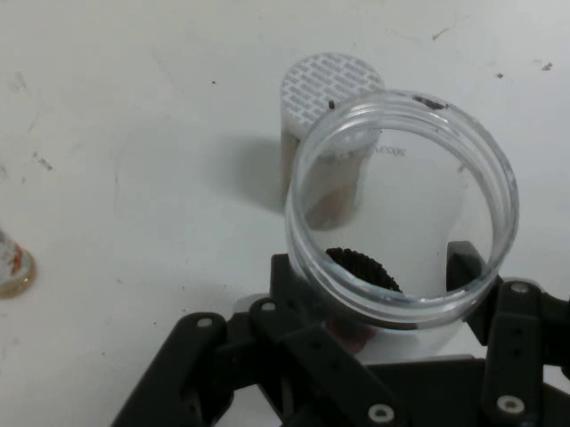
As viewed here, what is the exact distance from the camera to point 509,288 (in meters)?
0.15

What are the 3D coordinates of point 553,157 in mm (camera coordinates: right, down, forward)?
(218, -45, 442)

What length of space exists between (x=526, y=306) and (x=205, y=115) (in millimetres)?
365

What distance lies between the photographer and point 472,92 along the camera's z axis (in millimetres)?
477

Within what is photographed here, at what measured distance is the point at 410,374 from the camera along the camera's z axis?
115mm

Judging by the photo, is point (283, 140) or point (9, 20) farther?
point (9, 20)

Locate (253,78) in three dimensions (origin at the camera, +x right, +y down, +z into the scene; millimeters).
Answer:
(-29, -121, 484)

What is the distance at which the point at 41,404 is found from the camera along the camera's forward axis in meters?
0.35

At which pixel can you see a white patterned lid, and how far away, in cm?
(329, 84), 32.7 cm

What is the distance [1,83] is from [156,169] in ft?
0.56

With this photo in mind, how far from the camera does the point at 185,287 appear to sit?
0.39 metres

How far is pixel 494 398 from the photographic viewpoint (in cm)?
9.9

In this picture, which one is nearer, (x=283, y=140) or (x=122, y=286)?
(x=283, y=140)

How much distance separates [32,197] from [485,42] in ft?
1.38

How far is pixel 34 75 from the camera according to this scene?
1.584ft

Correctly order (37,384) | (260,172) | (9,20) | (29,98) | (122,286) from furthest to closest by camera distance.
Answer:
(9,20) > (29,98) > (260,172) > (122,286) > (37,384)

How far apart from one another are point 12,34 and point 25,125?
0.11m

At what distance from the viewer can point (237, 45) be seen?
50.3 centimetres
